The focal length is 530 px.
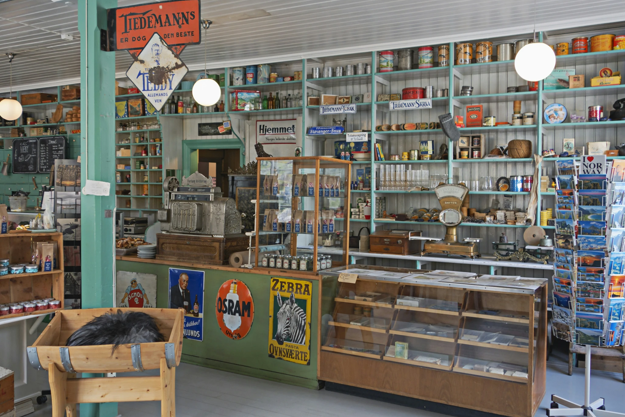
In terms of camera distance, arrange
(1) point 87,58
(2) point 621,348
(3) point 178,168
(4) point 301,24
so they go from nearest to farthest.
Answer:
(1) point 87,58, (2) point 621,348, (4) point 301,24, (3) point 178,168

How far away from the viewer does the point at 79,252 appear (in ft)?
15.6

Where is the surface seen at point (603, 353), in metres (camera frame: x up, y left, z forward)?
(-1.28, -2.57, 4.71)

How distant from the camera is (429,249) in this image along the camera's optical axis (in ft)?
19.6

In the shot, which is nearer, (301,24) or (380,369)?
(380,369)

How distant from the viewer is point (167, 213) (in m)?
5.33

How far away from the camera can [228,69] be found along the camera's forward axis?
7505 millimetres

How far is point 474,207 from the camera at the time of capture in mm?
6476

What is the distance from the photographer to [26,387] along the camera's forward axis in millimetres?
3961

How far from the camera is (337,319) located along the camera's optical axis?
4.34 metres

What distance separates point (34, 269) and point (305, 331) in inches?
84.1

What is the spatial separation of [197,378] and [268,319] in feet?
2.68

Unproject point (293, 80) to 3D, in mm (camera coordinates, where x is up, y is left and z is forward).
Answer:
(1695, 254, 7066)

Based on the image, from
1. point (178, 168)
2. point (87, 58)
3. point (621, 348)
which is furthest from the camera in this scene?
point (178, 168)

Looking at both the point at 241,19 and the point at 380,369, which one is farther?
the point at 241,19

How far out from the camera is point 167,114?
8.12 m

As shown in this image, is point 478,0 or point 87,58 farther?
point 478,0

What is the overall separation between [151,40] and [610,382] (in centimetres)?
475

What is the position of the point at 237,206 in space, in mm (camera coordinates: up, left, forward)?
(15, 771, 5401)

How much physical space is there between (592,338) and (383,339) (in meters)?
1.48

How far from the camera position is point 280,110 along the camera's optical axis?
24.9 ft

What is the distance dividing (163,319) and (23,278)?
1.24 metres

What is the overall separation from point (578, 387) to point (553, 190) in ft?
7.05
